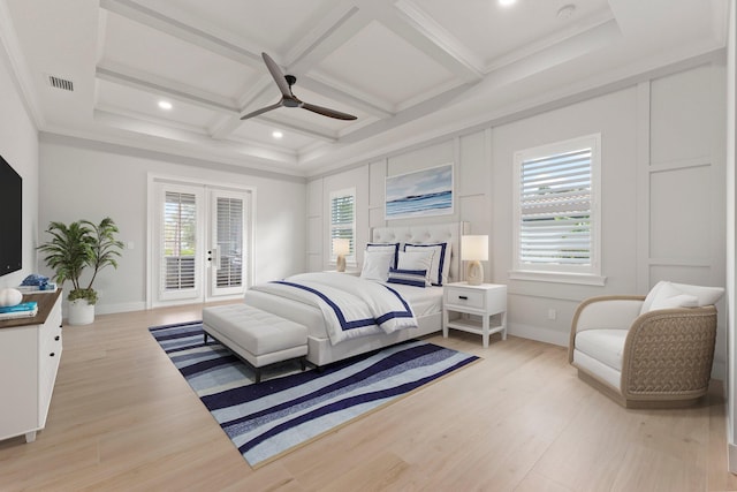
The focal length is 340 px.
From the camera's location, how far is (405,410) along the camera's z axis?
2.17 meters

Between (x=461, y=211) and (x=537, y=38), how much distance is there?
197 cm

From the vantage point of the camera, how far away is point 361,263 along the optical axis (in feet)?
19.3

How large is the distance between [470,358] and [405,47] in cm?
293

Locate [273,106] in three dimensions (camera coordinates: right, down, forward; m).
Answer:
(-0.90, -1.32, 3.25)

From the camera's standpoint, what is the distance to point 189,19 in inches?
107

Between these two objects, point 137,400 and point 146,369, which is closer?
point 137,400

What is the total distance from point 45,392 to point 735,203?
365 centimetres

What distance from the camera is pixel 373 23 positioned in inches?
113

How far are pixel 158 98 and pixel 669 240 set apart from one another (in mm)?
5590

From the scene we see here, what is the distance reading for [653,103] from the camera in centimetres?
293

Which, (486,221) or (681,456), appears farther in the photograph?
(486,221)

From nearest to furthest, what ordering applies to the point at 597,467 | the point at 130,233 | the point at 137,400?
the point at 597,467 → the point at 137,400 → the point at 130,233

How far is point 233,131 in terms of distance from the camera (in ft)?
16.9

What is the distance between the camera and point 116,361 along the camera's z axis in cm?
302

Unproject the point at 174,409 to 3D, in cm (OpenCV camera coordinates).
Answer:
(-123, 104, 218)

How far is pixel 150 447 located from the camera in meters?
1.77

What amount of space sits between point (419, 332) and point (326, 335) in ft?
4.01

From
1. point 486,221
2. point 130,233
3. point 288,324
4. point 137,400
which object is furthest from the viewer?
point 130,233

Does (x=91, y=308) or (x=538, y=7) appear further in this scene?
(x=91, y=308)

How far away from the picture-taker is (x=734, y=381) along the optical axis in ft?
5.27

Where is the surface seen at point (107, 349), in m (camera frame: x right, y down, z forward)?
(-2.53, 1.01, 3.32)

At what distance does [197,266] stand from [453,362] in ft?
15.5
